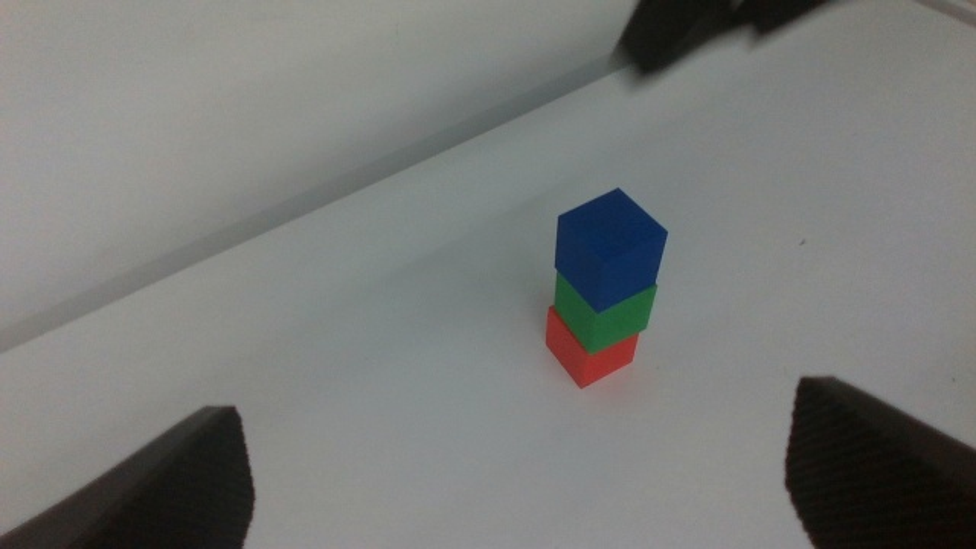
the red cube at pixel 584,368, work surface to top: 4.2 cm
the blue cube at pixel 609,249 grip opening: 7.2 cm
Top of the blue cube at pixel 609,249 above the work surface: 14.8 cm
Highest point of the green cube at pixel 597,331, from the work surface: 9.2 cm
